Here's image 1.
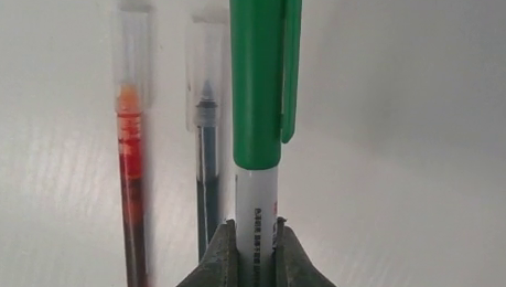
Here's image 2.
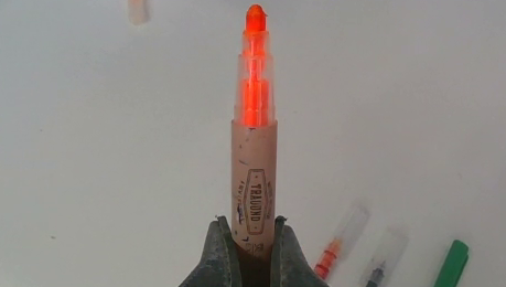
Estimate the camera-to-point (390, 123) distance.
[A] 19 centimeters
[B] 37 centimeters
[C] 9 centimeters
B
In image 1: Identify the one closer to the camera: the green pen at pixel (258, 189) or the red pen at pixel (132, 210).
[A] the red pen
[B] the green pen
B
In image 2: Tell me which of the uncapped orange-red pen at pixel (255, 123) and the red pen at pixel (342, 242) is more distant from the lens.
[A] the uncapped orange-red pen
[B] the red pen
B
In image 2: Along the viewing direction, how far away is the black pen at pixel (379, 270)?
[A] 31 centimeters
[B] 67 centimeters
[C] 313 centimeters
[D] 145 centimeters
A
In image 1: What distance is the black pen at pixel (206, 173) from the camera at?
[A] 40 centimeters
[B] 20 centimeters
B
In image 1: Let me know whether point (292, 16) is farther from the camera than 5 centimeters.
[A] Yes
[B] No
A
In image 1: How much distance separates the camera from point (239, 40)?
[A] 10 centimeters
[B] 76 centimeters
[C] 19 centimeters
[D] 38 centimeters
A
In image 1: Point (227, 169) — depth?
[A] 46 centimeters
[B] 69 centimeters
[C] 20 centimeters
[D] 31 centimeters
C
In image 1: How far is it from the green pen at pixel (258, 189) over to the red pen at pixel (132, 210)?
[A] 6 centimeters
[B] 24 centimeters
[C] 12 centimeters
C
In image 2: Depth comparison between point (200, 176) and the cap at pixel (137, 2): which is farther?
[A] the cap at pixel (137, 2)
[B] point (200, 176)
A
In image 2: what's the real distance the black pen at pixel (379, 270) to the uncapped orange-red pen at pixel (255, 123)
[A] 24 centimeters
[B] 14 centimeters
A
